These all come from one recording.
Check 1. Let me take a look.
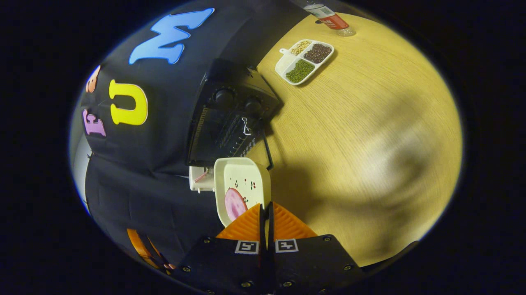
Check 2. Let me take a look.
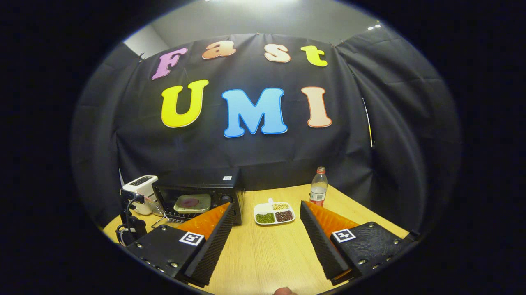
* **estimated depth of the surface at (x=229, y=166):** 662 millimetres.
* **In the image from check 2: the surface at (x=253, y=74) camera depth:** 630 millimetres.
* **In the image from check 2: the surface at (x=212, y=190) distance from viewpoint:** 371 millimetres.
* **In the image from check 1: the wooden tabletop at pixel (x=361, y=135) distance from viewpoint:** 147 millimetres.
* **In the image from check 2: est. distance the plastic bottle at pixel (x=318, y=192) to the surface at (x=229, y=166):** 455 millimetres.
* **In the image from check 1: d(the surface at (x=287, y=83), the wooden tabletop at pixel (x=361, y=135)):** 234 millimetres.
